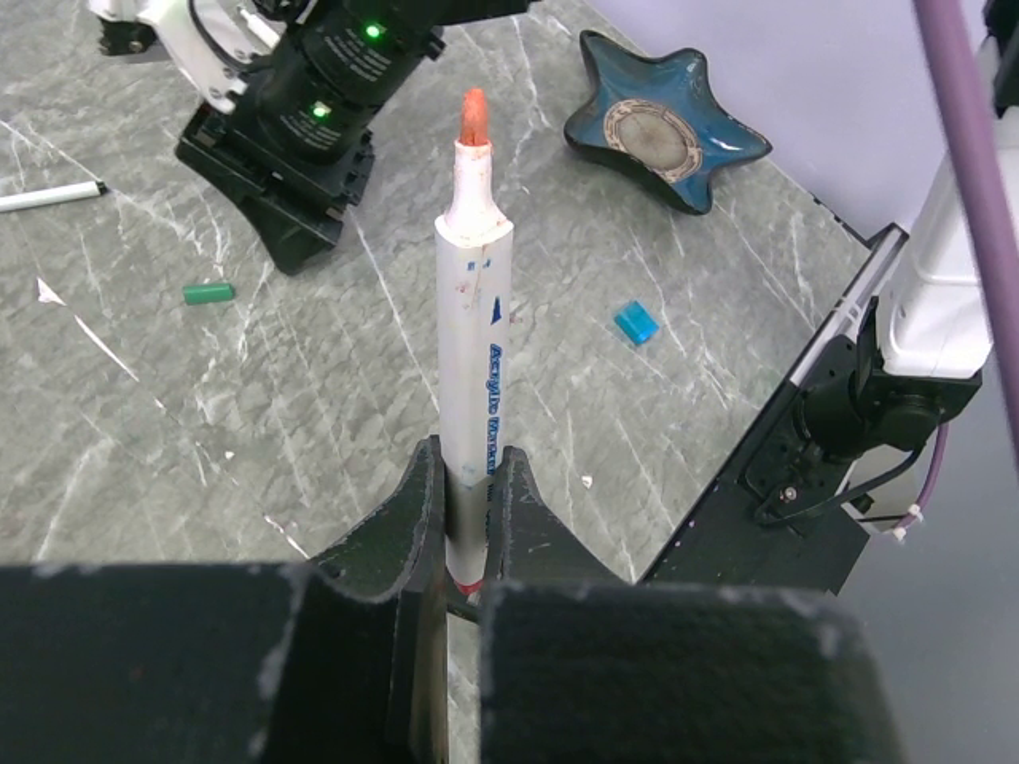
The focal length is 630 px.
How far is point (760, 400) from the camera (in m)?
0.530
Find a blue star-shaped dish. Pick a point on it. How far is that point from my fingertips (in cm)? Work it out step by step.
Where the fingertips would meet: pixel (482, 460), depth ≈ 14.9 cm
Blue star-shaped dish: pixel (653, 123), depth ≈ 61.9 cm
Ahead = object depth - fingertip depth = 61.9 - 14.9 = 47.0 cm
Right of the fingertips ≈ 15.2 cm
Down from the fingertips ≈ -28.0 cm
Distance = √(ahead² + right² + down²) = √(47.0² + 15.2² + (-28.0)²) = 56.8 cm
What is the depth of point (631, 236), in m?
0.563
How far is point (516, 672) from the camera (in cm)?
3.2
